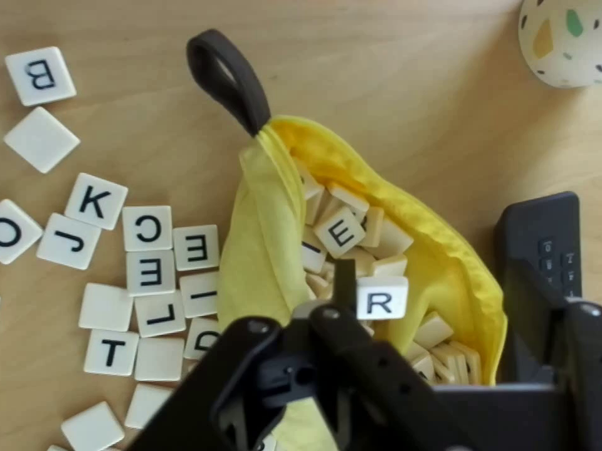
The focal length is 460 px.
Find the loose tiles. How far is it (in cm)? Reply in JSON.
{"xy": [156, 276], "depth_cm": 19.7}
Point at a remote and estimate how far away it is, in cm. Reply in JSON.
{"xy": [538, 215], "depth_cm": 22.8}
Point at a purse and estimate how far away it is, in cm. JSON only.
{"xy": [261, 250], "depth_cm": 17.0}
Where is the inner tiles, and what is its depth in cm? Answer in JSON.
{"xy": [338, 233], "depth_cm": 20.5}
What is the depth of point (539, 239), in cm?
23.0
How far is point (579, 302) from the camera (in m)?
0.127
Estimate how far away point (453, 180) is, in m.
0.240
